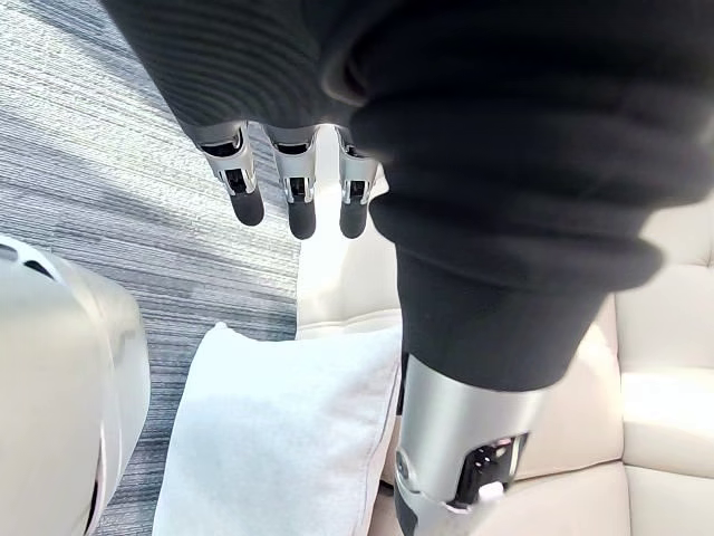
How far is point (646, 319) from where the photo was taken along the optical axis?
65.6 cm

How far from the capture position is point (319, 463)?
0.988 ft

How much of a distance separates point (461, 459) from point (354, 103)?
0.239ft

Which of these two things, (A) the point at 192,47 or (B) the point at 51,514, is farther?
(B) the point at 51,514

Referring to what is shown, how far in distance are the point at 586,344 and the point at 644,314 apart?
26.6 centimetres

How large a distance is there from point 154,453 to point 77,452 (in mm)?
451

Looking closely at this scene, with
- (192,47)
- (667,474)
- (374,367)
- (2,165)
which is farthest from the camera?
(667,474)

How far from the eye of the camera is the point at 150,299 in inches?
20.24

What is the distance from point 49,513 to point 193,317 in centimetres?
46.1

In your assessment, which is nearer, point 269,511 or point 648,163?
point 648,163

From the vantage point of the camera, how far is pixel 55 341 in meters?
0.126

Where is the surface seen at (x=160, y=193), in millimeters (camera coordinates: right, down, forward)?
(-328, -135, 540)

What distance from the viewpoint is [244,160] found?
137mm

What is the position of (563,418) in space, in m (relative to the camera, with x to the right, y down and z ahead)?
(0.250, 0.176, 0.427)

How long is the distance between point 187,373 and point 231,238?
23.3 centimetres

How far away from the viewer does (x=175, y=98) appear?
3.25 inches

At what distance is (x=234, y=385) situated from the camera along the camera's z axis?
420 millimetres

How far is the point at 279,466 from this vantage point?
32.7 centimetres

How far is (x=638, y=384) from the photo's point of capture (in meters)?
0.591

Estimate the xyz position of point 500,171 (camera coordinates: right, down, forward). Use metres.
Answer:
(0.019, -0.015, 0.047)

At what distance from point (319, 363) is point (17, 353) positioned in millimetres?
252

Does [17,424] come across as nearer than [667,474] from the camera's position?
Yes

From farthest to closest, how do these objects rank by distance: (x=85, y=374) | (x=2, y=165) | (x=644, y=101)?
(x=2, y=165) → (x=85, y=374) → (x=644, y=101)
